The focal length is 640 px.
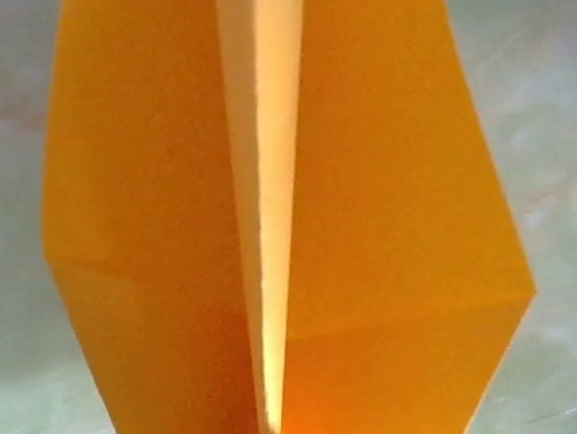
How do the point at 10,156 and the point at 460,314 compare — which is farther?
the point at 10,156

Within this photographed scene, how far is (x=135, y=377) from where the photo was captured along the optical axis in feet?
0.287

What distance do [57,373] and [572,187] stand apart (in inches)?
5.25

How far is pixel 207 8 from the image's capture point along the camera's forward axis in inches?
3.39

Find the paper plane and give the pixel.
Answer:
[281, 202]

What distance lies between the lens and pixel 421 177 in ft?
0.279

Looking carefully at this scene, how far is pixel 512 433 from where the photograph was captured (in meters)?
0.169

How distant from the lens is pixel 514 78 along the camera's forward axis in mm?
158

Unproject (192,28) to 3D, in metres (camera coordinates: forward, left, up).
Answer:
(0.086, 0.013, 0.025)

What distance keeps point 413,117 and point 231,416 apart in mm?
48

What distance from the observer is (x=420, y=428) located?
0.310 feet

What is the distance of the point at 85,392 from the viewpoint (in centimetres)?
12.7

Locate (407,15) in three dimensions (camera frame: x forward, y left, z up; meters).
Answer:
(0.086, -0.015, 0.026)

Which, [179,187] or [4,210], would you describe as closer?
[179,187]

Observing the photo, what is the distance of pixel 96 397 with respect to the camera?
5.04 inches

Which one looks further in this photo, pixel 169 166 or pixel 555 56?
pixel 555 56

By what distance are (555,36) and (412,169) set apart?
0.322ft
